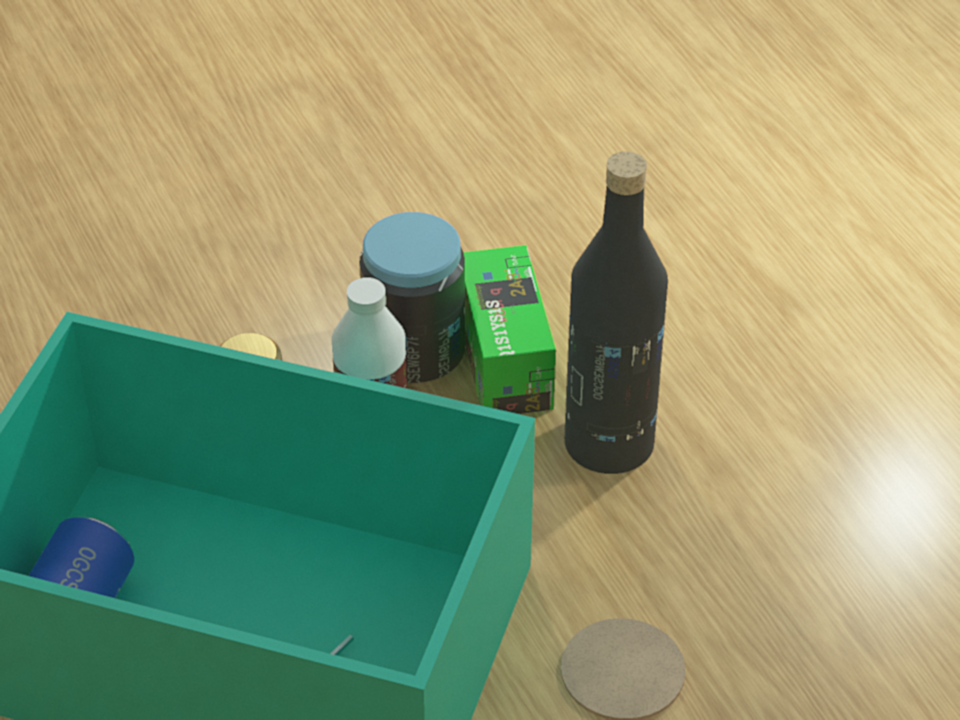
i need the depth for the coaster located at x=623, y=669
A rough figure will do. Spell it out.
one hundred sixty-eight centimetres

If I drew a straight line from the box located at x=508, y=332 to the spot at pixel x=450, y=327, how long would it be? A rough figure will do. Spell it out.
five centimetres

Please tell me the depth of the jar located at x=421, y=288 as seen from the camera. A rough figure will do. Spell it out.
one hundred eighty-three centimetres

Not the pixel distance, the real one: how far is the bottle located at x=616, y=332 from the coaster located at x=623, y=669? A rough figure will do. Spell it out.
twenty-six centimetres

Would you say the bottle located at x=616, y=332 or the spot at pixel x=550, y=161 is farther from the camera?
the spot at pixel x=550, y=161

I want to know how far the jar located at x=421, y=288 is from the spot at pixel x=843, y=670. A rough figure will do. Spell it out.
forty-six centimetres

